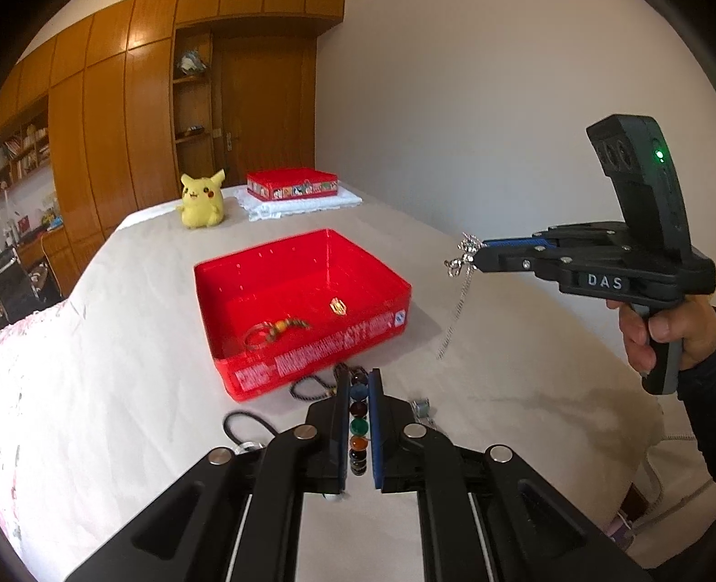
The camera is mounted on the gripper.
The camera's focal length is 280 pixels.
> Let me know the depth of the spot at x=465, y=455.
Somewhere near 64 mm.
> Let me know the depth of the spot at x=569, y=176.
Somewhere near 727 mm.
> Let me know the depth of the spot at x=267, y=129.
Somewhere near 2299 mm.
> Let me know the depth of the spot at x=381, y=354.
Somewhere near 340 mm.
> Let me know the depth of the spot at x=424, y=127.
Somewhere near 1284 mm.
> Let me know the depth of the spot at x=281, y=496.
Somewhere near 46 mm.
